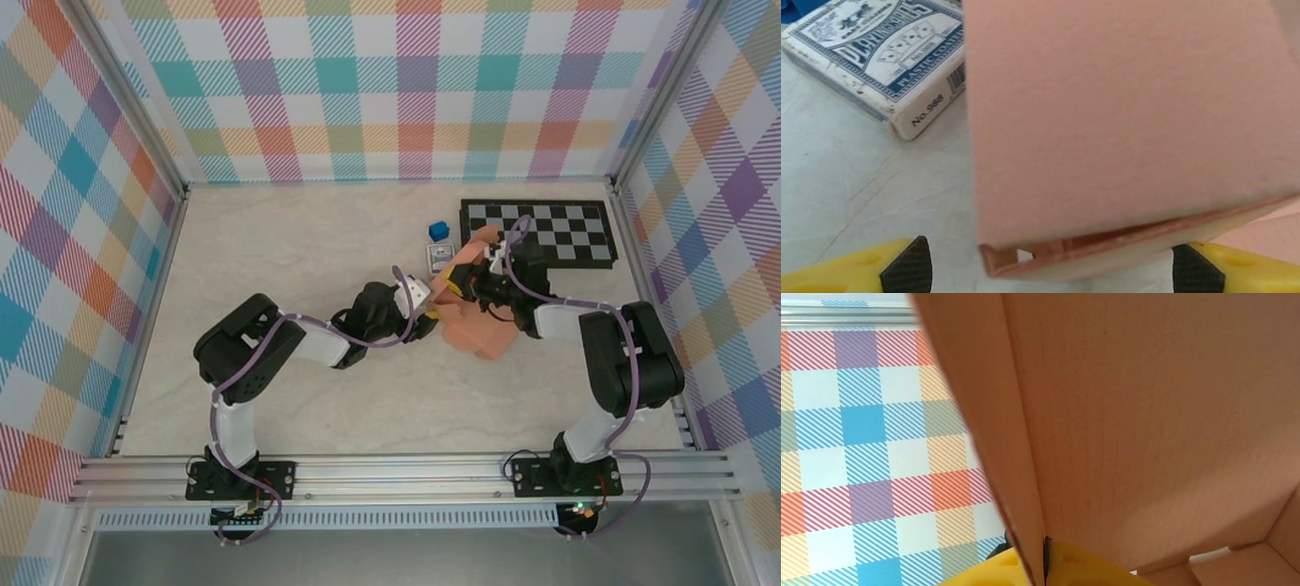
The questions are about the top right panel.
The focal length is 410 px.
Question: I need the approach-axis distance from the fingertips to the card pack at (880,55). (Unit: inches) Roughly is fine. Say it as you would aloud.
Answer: four inches

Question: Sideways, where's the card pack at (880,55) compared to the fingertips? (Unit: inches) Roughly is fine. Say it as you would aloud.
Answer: three inches to the left

